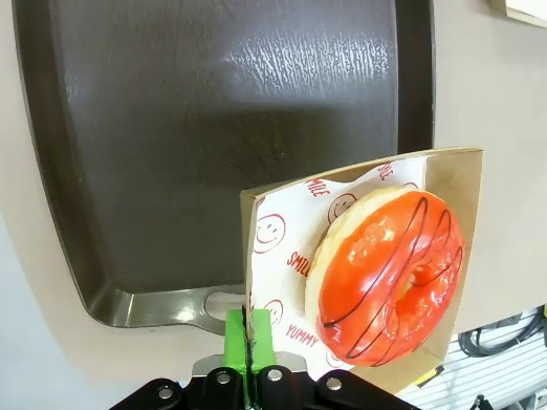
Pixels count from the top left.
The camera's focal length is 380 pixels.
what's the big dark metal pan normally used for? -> baking or roasting food
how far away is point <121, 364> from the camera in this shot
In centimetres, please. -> Roughly 34.1 cm from the viewpoint.
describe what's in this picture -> A gripper with green fingers is next to a cardboard box holding a glazed orange-red donut on printed paper, beside a large dark metal pan on a light surface.
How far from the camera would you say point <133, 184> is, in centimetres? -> That's 27.2 cm.
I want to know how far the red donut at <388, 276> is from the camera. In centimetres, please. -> 15.4 cm.
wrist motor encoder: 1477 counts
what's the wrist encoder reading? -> The wrist motor encoder reads 1477 counts.
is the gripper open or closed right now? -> The green gripper fingers look closed or nearly closed.
